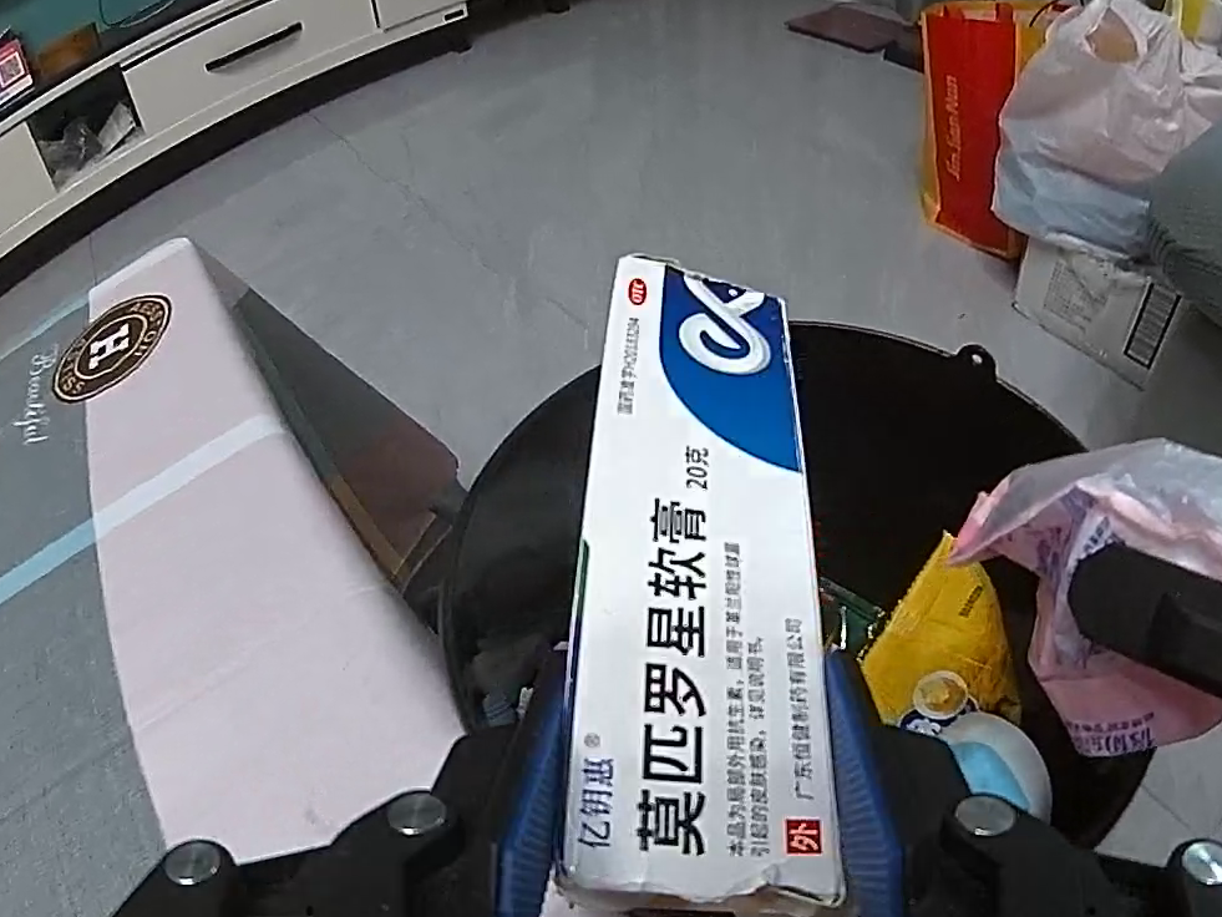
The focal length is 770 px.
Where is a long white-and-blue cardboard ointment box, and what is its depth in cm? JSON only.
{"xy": [698, 603], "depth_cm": 12.0}
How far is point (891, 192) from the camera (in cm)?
115.9
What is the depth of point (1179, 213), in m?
0.487
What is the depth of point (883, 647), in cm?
27.1
